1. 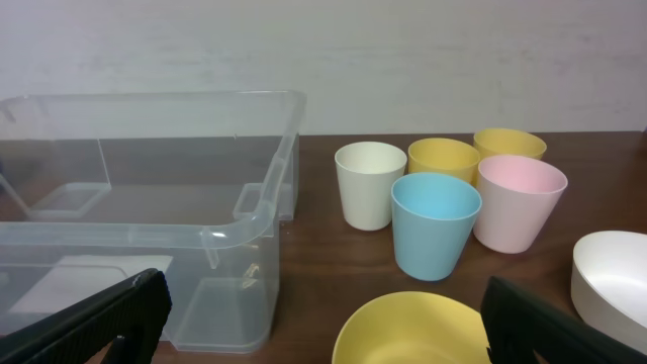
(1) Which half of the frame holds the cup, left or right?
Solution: Right
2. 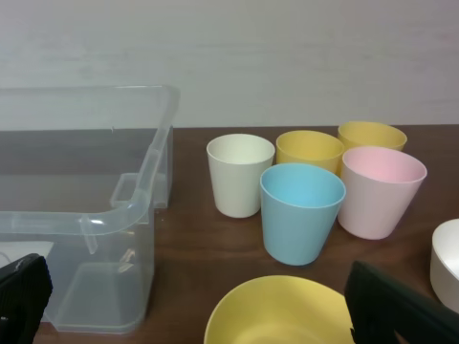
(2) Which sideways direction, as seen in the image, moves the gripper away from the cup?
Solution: Left
